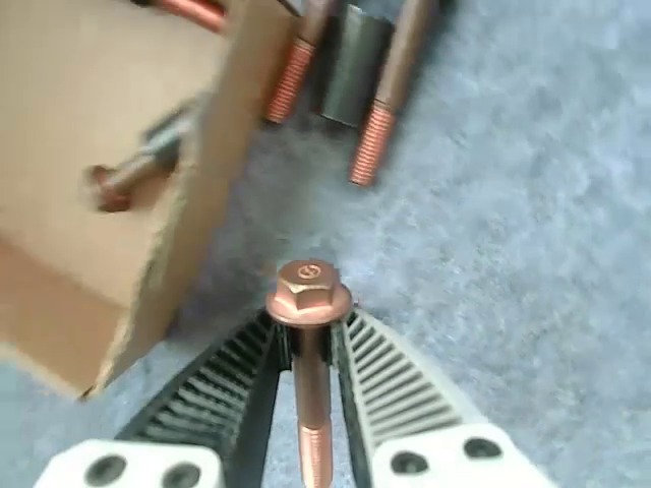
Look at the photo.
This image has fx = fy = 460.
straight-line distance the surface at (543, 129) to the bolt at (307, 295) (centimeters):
10
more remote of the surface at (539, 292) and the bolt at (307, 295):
surface at (539, 292)
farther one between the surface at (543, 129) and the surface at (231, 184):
surface at (231, 184)
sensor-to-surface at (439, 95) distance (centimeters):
16
